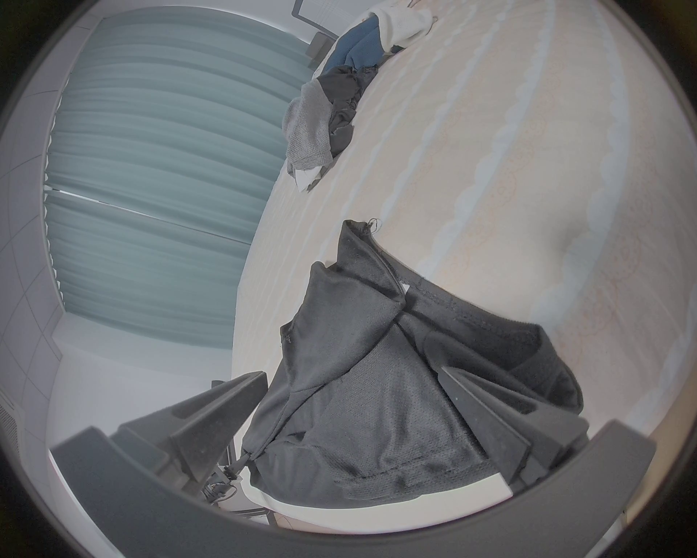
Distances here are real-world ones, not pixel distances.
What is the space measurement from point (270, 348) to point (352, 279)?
0.298m

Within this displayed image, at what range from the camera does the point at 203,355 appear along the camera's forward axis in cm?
197.7

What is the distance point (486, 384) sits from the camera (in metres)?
0.061

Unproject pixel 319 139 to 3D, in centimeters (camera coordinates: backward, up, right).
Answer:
(-27.3, 23.6, -4.8)

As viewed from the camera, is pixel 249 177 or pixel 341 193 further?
pixel 249 177

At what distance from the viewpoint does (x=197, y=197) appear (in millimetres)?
1165

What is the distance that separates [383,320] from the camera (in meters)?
0.130

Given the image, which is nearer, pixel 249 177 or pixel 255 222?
pixel 249 177

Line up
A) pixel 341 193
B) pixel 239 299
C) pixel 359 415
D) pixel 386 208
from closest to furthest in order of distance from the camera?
1. pixel 359 415
2. pixel 386 208
3. pixel 341 193
4. pixel 239 299

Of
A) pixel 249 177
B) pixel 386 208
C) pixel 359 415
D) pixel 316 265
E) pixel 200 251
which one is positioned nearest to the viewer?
pixel 359 415

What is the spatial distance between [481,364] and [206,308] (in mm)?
2387

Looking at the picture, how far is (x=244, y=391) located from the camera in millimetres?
69

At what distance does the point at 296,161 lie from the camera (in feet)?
1.001

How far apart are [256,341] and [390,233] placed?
485mm

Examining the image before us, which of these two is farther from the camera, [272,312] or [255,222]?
[255,222]

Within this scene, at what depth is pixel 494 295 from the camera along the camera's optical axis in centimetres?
8.5

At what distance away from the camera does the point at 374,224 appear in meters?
0.183

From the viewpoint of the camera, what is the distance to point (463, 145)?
0.113 m

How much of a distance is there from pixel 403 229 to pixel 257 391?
0.151 m

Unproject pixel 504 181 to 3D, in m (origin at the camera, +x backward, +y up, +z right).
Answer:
(-0.087, 0.060, 0.097)

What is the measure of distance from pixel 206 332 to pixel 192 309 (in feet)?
1.382

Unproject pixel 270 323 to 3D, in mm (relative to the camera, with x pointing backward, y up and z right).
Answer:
(-400, -101, -174)

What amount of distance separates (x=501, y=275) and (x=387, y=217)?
11.2 centimetres
